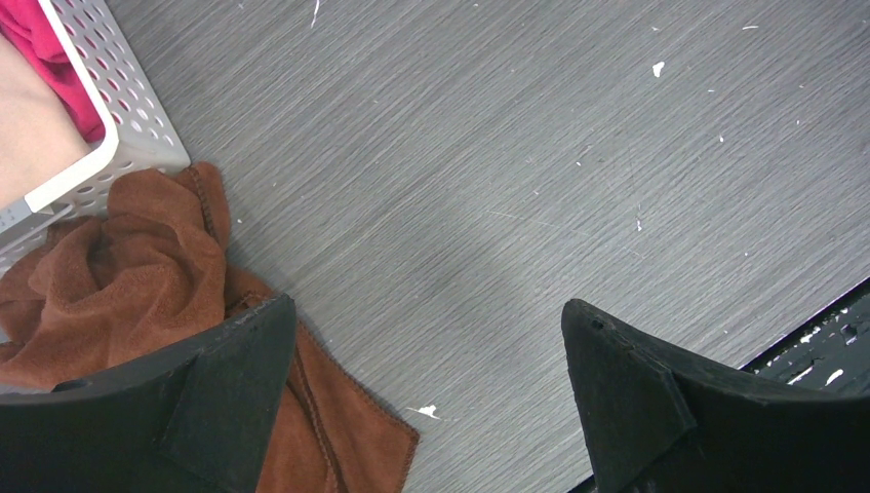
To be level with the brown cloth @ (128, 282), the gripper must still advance 6.4 centimetres.
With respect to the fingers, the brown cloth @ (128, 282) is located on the left.
